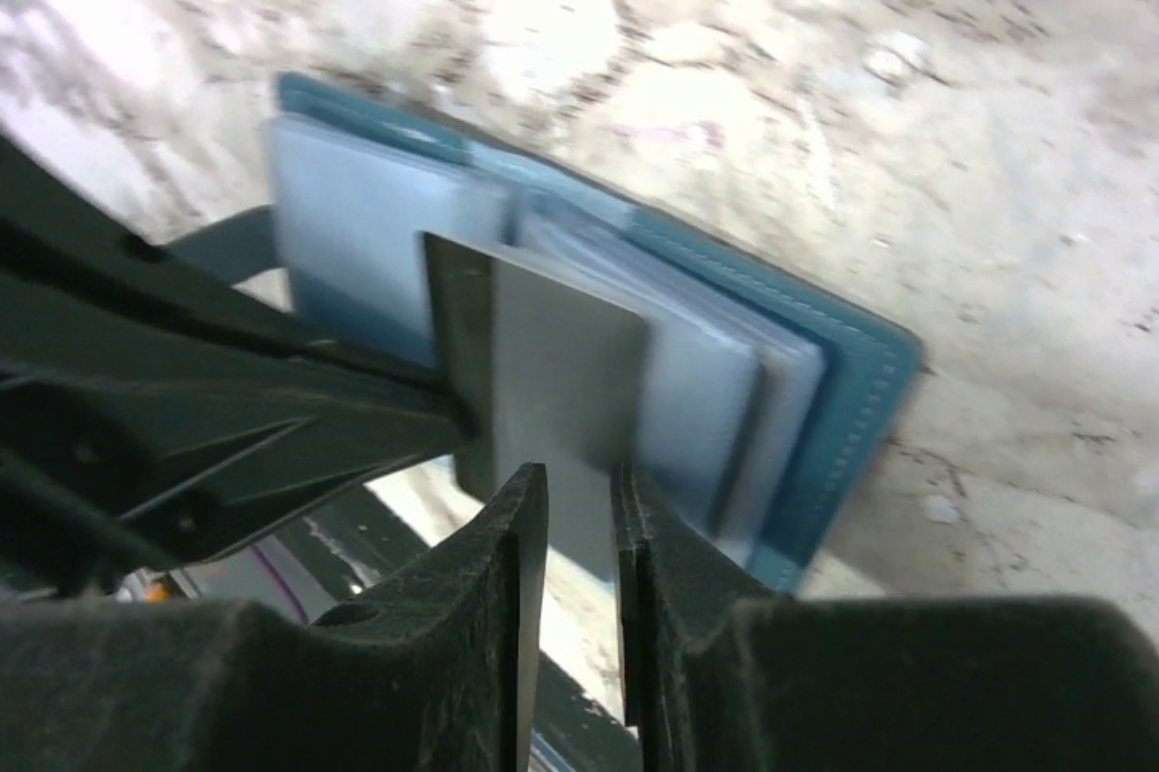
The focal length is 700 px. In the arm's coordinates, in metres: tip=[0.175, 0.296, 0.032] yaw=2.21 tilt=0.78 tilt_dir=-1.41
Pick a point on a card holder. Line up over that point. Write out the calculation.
Card holder: at (871, 349)
Spot straight below the gripper: (602, 461)
Error right in the picture ≈ 0.048 m
Error up in the picture ≈ 0.040 m
Picture right, in the arm's axes = (cos(yaw), sin(yaw)) = (cos(2.21), sin(2.21)) = (-0.597, 0.803)
Picture up, in the arm's axes = (-sin(yaw), cos(yaw)) = (-0.803, -0.597)
Move = error right × picture right + error up × picture up = 0.048 × (-0.597, 0.803) + 0.040 × (-0.803, -0.597) = (-0.061, 0.015) m
Target = tip + move = (0.175, 0.296) + (-0.061, 0.015) = (0.114, 0.311) m
Length of the move = √((-0.061)² + 0.015²) = 0.063 m
Lined up to begin with (within 0.02 m)? 0.063 ≥ 0.02, so no
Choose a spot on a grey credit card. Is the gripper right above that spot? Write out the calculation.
Grey credit card: at (544, 346)
Spot straight below the gripper: (602, 461)
Error right in the picture ≈ -0.014 m
Error up in the picture ≈ 0.024 m
Picture right, in the arm's axes = (cos(yaw), sin(yaw)) = (cos(2.21), sin(2.21)) = (-0.597, 0.803)
Picture up, in the arm's axes = (-sin(yaw), cos(yaw)) = (-0.803, -0.597)
Move = error right × picture right + error up × picture up = -0.014 × (-0.597, 0.803) + 0.024 × (-0.803, -0.597) = (-0.011, -0.026) m
Target = tip + move = (0.175, 0.296) + (-0.011, -0.026) = (0.164, 0.270) m
Length of the move = √((-0.011)² + (-0.026)²) = 0.028 m
Lined up (within 0.02 m)? 0.028 ≥ 0.02, so no
